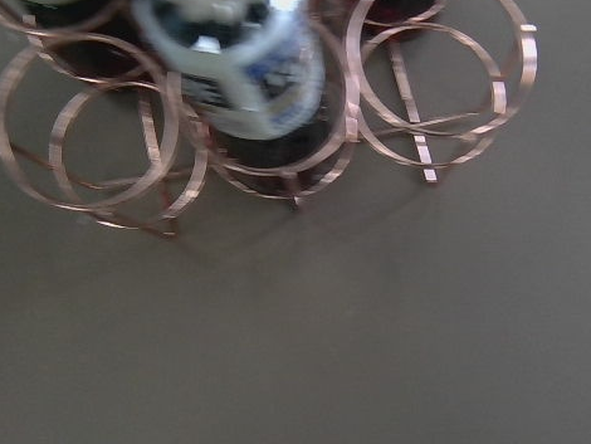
- depth from camera for the surface at x=448, y=342
(in m)
- about 0.362 meters
- Calculate the distance from the surface at x=552, y=347 to the surface at x=415, y=25. (in m)
- about 0.225 meters
- please estimate depth for the surface at x=387, y=39
(in m)
- about 0.392 meters
- What's the range from the camera to the surface at x=528, y=128 in m?
- about 0.385 meters
- Distance of the surface at x=415, y=25 from the lens in m?
- about 0.380 meters
